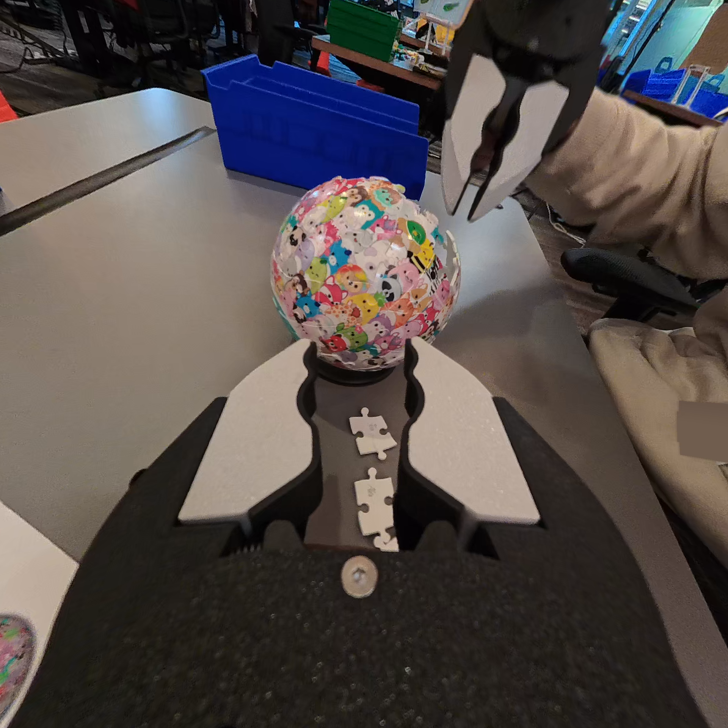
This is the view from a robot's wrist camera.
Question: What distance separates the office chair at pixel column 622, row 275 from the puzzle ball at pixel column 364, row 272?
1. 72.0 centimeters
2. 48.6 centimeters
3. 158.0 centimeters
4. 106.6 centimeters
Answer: 2

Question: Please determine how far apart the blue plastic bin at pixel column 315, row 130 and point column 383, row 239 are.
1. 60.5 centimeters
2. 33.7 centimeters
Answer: 2

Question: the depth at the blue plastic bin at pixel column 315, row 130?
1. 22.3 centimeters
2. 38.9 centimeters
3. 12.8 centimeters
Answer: 2

